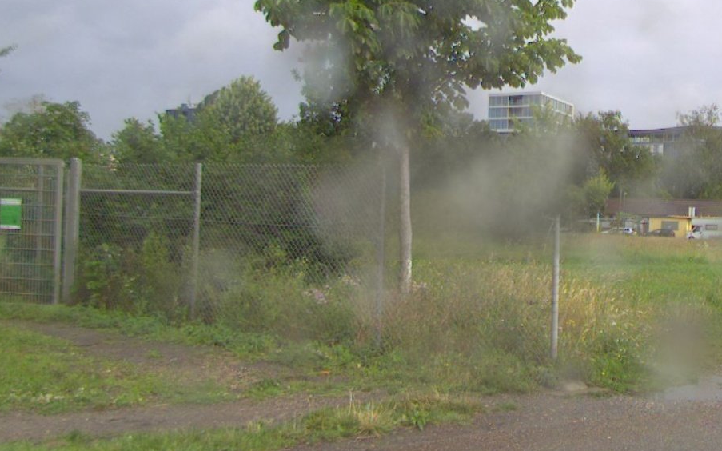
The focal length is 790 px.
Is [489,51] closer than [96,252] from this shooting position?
Yes

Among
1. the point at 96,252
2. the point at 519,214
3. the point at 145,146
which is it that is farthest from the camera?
the point at 145,146

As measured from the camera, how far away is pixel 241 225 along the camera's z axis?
37.7 feet

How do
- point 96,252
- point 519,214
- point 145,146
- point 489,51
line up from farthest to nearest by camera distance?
point 145,146, point 96,252, point 489,51, point 519,214

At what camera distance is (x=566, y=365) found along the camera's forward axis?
23.3 ft

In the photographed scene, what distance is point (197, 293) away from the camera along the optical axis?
10.4m

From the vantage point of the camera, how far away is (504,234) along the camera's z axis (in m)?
7.36

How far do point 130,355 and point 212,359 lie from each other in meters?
0.78

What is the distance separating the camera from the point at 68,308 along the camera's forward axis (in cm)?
1104

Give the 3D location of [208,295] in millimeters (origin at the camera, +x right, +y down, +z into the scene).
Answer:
(-1819, 820, 10067)

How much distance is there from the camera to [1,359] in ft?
26.0

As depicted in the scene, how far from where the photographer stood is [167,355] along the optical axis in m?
8.64

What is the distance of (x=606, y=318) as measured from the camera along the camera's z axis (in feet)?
27.7

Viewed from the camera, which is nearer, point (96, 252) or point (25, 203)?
point (96, 252)

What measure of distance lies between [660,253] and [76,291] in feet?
62.8

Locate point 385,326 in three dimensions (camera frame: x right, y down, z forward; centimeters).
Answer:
(28, 106, 861)

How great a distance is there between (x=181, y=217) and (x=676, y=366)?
7.14 m

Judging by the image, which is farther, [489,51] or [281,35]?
[489,51]

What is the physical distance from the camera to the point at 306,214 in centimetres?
1151

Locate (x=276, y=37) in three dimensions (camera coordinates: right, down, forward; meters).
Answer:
(-0.96, -2.14, 9.58)

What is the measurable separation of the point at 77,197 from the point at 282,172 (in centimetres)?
343

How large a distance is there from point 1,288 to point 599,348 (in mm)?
9041

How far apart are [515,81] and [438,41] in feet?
5.38
